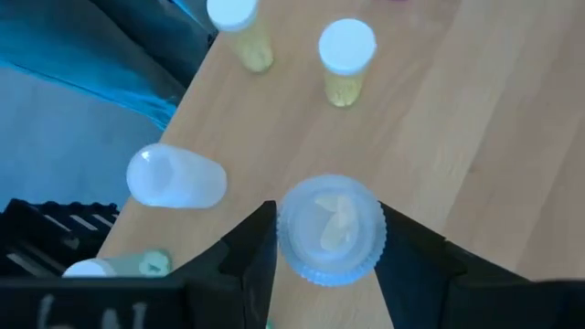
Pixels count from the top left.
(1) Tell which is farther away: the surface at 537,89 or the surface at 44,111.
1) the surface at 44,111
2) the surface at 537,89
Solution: 1
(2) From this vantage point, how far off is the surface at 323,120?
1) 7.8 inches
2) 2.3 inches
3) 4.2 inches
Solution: 1
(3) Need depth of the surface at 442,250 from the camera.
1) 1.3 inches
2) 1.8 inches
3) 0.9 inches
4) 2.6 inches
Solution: 4
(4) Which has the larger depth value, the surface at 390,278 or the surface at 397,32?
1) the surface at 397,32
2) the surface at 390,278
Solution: 1
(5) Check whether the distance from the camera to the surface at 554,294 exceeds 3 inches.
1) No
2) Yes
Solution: 1
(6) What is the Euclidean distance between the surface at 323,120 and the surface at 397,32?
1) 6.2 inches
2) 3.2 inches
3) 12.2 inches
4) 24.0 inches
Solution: 2
